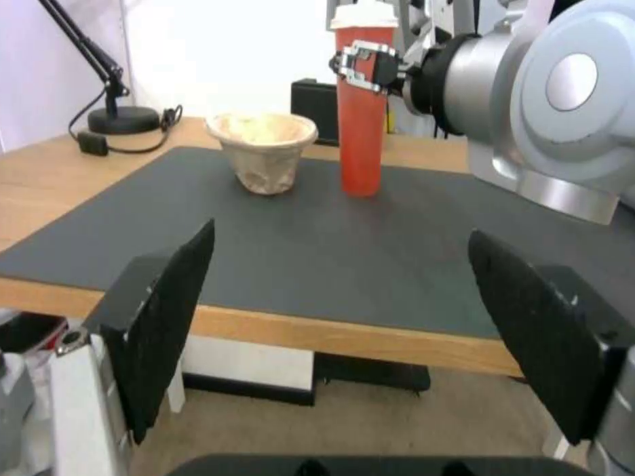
Q: what depth is the surface at (370, 98) at
A) 0.233 m
B) 0.127 m
C) 0.429 m
D) 0.069 m
A: C
Q: Tell me how far into the scene the surface at (359, 335) sits, measured from the camera.
A) 1.070 m
B) 0.546 m
C) 0.279 m
A: C
Q: Report the depth value at the surface at (423, 391).
A) 1.838 m
B) 1.313 m
A: B
Q: Looking at this photo, is the surface at (625, 417) farther from the camera than the surface at (560, 76)?
A) Yes
B) No
A: B
Q: Which sits further from the lens, the surface at (186, 390) or the surface at (79, 386)?
A) the surface at (79, 386)
B) the surface at (186, 390)
A: B
Q: Using depth, how far is the surface at (359, 335) from the surface at (560, 76)?
A) 0.114 m
B) 0.314 m
C) 0.189 m
D) 0.068 m
A: C
